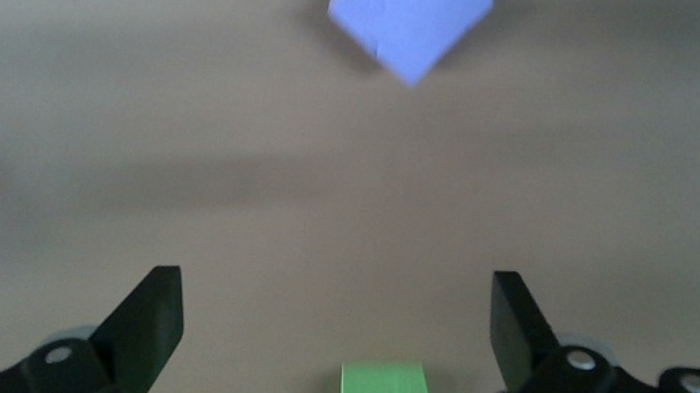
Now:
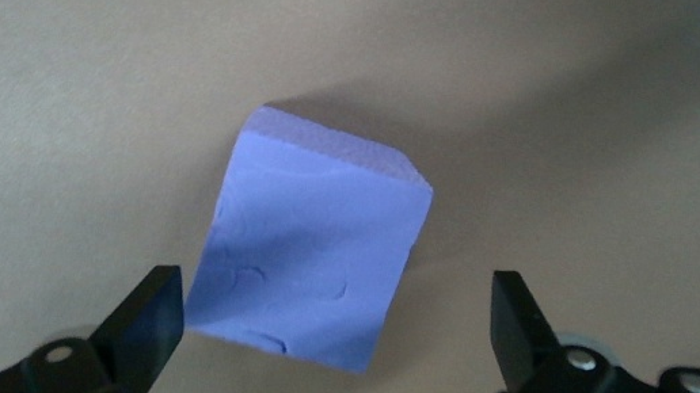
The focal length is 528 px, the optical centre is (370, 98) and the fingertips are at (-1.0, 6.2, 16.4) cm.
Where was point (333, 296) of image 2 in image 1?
[417, 27]
